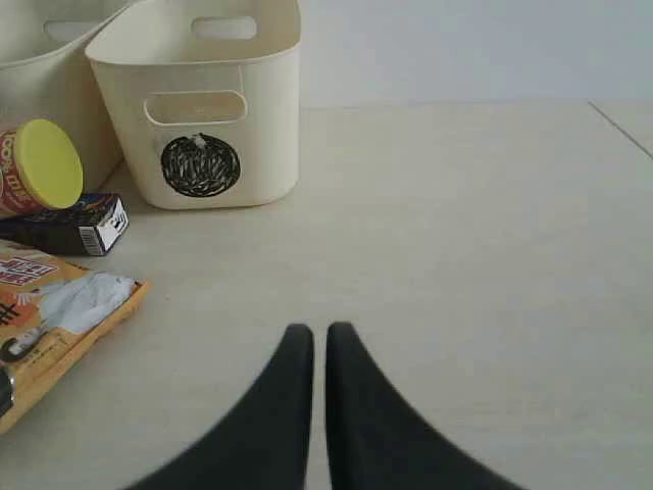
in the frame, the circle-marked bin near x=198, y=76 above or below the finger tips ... above
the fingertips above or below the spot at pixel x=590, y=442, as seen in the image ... above
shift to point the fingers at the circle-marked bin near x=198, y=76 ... 93 mm left, 43 mm up
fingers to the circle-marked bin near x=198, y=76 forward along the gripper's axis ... 301 mm
